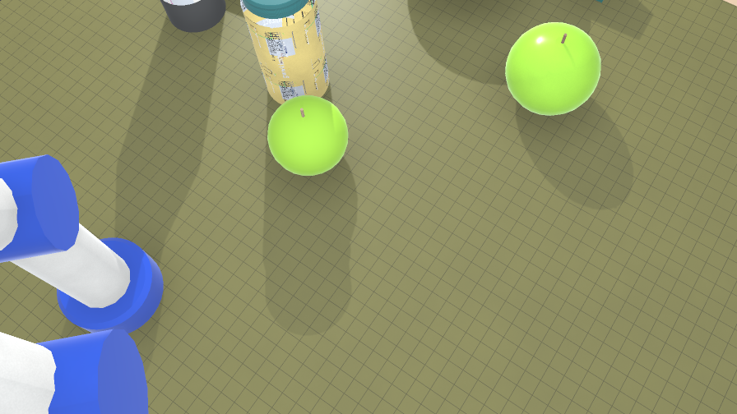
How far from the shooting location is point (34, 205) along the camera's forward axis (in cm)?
34.7

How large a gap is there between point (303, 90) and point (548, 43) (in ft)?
0.708

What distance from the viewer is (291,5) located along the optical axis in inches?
18.73

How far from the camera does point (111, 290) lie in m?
0.477

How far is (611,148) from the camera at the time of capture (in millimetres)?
570

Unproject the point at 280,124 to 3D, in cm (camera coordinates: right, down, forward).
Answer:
(-7.3, -6.9, 52.3)

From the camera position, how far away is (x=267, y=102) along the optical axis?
1.980 ft

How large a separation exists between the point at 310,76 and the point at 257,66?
0.088 meters

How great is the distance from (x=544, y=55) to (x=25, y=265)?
1.373 feet

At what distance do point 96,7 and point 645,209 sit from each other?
575mm

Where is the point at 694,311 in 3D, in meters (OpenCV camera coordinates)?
(0.263, 0.084, 0.508)

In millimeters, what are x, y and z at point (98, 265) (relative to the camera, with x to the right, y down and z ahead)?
(-192, 42, 448)

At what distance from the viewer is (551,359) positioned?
0.497 m

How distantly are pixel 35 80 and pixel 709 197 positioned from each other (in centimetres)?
64.1

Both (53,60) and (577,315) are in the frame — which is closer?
(577,315)

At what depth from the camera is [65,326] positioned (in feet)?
1.712

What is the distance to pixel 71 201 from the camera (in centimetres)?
39.4

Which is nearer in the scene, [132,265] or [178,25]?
[132,265]

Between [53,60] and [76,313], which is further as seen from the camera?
[53,60]

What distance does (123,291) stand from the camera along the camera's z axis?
1.615 feet

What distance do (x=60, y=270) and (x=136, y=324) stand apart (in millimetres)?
109
